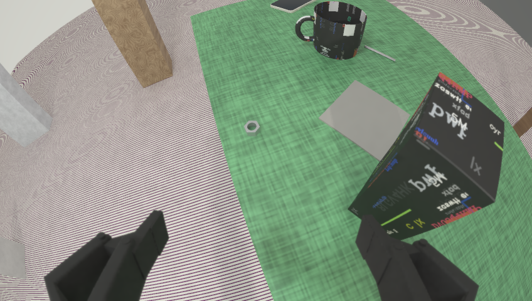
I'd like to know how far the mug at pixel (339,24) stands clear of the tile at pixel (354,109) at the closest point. 0.06 m
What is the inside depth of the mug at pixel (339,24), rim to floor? 0.07 m
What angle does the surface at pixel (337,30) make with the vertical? 1 deg
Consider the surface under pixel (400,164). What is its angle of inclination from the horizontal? 90 deg
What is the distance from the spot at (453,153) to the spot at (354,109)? 0.23 m
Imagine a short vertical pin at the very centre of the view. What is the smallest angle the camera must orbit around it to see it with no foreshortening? 61 deg
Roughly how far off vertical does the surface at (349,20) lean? 2 deg
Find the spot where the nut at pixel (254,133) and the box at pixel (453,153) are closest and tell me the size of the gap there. 0.15 m
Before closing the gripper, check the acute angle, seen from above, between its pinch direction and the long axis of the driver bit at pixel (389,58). 37 deg
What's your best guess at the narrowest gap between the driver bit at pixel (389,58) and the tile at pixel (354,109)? 0.11 m
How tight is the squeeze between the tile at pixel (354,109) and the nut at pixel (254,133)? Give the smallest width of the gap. 0.08 m
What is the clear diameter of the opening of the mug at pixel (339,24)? 0.09 m
